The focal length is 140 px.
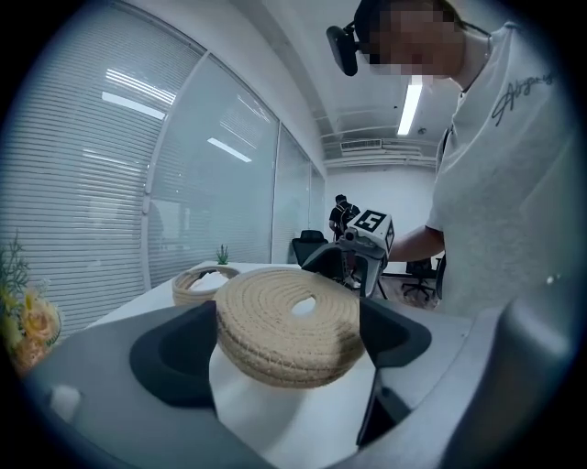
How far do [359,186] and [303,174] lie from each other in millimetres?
1867

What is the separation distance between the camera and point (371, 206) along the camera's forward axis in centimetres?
304.0

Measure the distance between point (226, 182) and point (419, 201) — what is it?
3906mm

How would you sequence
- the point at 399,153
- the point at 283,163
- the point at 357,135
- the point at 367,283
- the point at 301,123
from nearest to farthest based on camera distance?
the point at 367,283 → the point at 283,163 → the point at 301,123 → the point at 399,153 → the point at 357,135

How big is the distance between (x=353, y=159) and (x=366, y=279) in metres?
3.39

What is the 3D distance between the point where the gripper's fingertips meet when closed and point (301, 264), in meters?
1.63

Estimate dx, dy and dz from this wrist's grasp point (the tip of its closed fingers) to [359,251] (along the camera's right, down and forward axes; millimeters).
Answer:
(120, -23, 146)

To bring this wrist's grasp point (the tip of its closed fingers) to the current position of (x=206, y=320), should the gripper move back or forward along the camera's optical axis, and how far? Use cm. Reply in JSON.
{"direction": "back", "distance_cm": 1.8}

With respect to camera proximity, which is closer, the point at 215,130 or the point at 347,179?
the point at 215,130

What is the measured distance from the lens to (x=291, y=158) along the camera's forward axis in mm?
1692

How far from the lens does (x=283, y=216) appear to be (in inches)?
64.13

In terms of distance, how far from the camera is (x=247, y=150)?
1.02 m

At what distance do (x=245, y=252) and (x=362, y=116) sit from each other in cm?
324.0

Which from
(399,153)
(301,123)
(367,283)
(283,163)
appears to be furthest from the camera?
(399,153)

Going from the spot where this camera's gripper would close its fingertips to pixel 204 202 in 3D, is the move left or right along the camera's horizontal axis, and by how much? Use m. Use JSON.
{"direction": "left", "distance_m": 0.567}

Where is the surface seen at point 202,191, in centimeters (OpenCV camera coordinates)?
(-56.3, -27.1, 73.9)

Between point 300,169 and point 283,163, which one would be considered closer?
point 283,163

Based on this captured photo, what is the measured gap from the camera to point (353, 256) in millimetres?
275

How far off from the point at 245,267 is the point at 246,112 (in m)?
1.29

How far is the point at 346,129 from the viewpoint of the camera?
256.1cm

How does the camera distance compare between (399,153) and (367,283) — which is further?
(399,153)

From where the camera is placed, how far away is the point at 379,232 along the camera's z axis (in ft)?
0.77

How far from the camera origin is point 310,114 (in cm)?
218.9

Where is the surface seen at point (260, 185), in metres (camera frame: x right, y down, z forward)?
(-0.314, -0.468, 1.218)

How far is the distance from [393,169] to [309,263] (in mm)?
3947

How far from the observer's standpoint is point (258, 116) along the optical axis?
106.8 centimetres

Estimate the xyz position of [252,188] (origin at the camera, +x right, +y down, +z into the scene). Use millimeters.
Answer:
(-358, -415, 1139)
